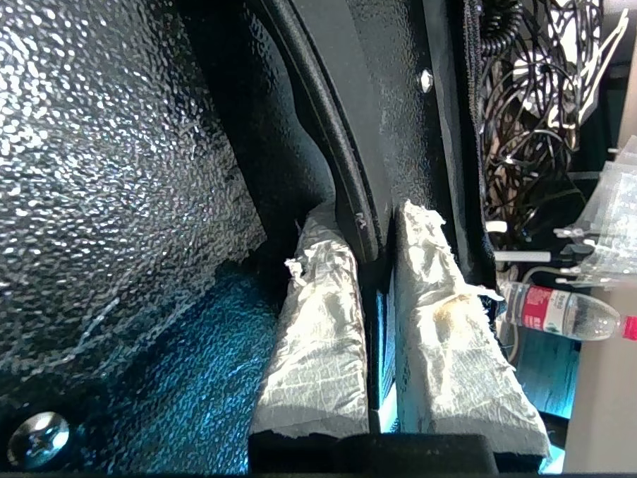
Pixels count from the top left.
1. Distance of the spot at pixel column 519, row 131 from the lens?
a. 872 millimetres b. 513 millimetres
b. 513 millimetres
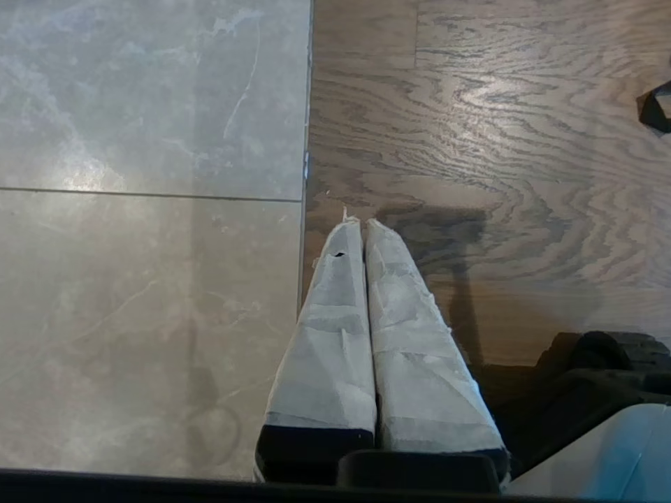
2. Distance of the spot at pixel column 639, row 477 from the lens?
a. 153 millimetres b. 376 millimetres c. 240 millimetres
b. 376 millimetres
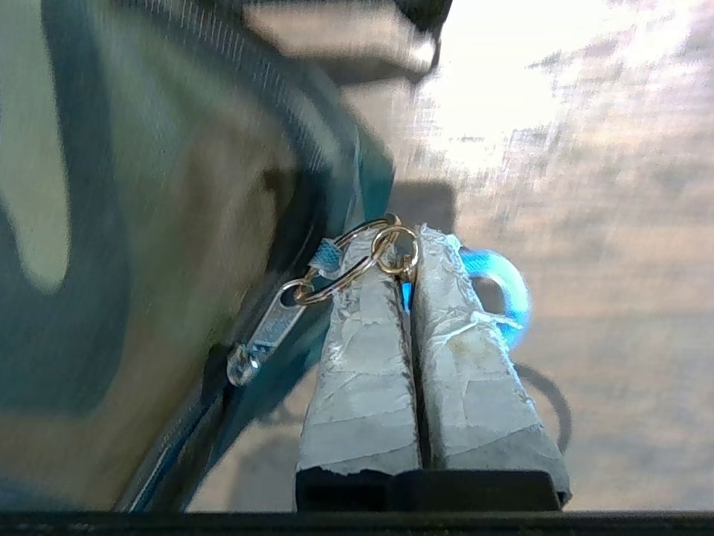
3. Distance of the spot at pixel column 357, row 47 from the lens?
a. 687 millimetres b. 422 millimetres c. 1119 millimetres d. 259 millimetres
d. 259 millimetres
